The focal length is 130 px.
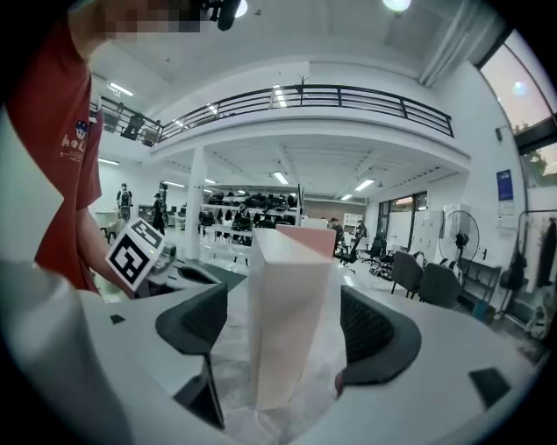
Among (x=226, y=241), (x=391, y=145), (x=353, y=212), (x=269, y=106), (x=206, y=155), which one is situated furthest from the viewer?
(x=353, y=212)

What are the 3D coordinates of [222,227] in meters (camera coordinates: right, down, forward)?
(-1.098, 0.096, 2.479)

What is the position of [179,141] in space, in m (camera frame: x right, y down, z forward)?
(-2.327, -1.894, 2.382)

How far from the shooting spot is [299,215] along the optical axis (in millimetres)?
1942

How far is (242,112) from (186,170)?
341.5 cm

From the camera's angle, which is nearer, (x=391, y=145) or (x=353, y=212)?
(x=391, y=145)

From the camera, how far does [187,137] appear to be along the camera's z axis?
2295mm

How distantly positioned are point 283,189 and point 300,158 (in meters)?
1.47

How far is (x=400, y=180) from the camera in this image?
10.450 feet

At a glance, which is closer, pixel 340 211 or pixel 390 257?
pixel 390 257

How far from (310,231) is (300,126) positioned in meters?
2.03

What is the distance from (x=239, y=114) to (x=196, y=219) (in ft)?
7.87

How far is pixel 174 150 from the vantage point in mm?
2470

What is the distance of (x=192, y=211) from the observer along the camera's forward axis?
234.4 centimetres

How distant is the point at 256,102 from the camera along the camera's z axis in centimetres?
214.3

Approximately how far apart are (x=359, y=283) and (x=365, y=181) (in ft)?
11.38

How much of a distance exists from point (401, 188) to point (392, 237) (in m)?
1.75

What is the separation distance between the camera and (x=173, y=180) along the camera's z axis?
4.64 meters

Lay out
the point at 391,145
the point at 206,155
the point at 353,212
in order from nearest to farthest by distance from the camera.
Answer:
the point at 391,145, the point at 206,155, the point at 353,212

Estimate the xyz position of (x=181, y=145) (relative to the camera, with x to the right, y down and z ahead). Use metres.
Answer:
(-2.265, -1.776, 2.409)

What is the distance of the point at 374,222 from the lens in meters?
5.03

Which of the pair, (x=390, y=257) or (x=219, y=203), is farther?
(x=390, y=257)

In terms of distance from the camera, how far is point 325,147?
2.50 meters
